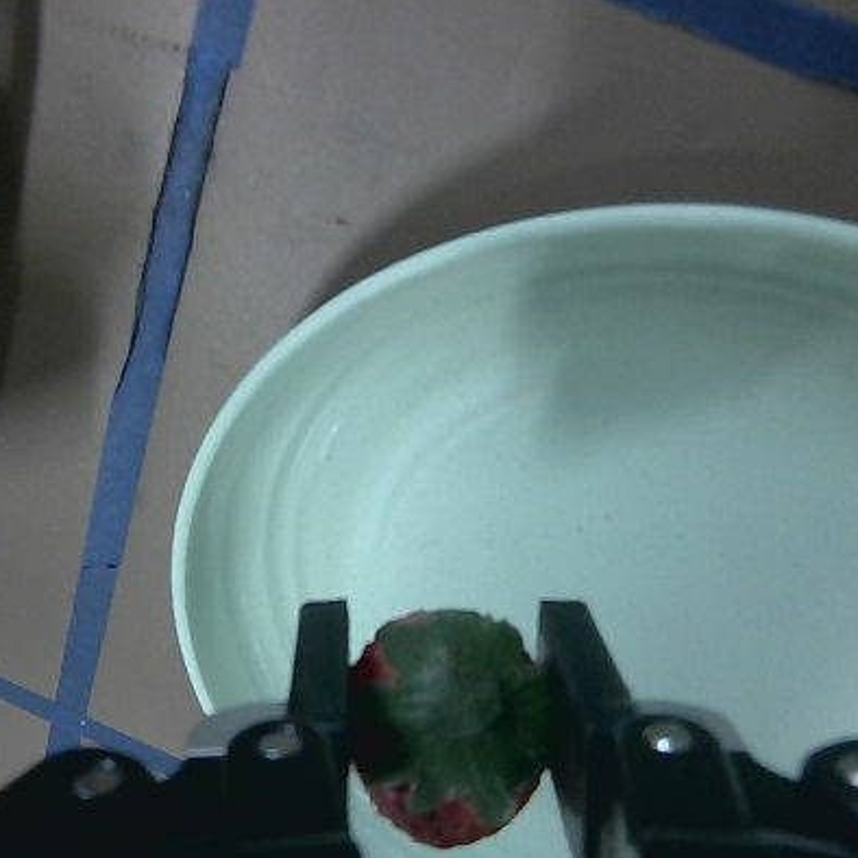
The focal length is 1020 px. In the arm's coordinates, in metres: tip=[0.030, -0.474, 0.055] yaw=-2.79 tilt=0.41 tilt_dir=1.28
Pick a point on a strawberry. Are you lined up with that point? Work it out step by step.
Strawberry: pixel (447, 691)
Spot straight below the gripper: (448, 658)
Offset right in the image ≈ 0.005 m
Offset up in the image ≈ 0.017 m (as if seen from straight overhead; perspective puts the point's pixel below the landing spot)
Image right, in the arm's axes = (cos(yaw), sin(yaw)) = (cos(-2.79), sin(-2.79)) = (-0.939, -0.344)
Image up, in the arm's axes = (-sin(yaw), cos(yaw)) = (0.344, -0.939)
Move = offset right × image right + offset up × image up = 0.005 × (-0.939, -0.344) + 0.017 × (0.344, -0.939) = (0.001, -0.018) m
Goal = tip + move = (0.030, -0.474) + (0.001, -0.018) = (0.031, -0.492) m
Length of the move = √(0.001² + (-0.018)²) = 0.018 m
Lined up (within 0.02 m)? 0.018 < 0.02, so yes
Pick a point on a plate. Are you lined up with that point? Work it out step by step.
Plate: pixel (752, 430)
Spot straight below the gripper: (448, 658)
Offset right in the image ≈ 0.044 m
Offset up in the image ≈ 0.019 m
Image right, in the arm's axes = (cos(yaw), sin(yaw)) = (cos(-2.79), sin(-2.79)) = (-0.939, -0.344)
Image up, in the arm's axes = (-sin(yaw), cos(yaw)) = (0.344, -0.939)
Move = offset right × image right + offset up × image up = 0.044 × (-0.939, -0.344) + 0.019 × (0.344, -0.939) = (-0.035, -0.033) m
Goal = tip + move = (0.030, -0.474) + (-0.035, -0.033) = (-0.005, -0.507) m
Length of the move = √((-0.035)² + (-0.033)²) = 0.048 m
Lined up (within 0.02 m)? 0.048 ≥ 0.02, so no
